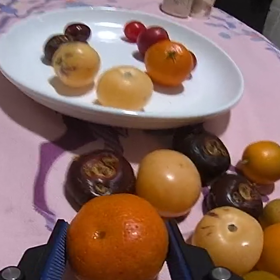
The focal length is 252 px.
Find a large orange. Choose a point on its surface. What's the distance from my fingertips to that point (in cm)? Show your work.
Where the fingertips would meet: at (114, 230), depth: about 13.1 cm
Large orange: at (118, 242), depth: about 9.5 cm
Forward = object depth - fingertip depth = 9.5 - 13.1 = -3.6 cm
Right of the fingertips: about 0.1 cm
Down from the fingertips: about -0.4 cm
Total distance = sqrt(forward^2 + right^2 + down^2) = sqrt((-3.6)^2 + 0.1^2 + (-0.4)^2) = 3.6 cm
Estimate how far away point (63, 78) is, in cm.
19.6
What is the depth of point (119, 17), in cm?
31.7
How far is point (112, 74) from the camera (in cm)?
17.7
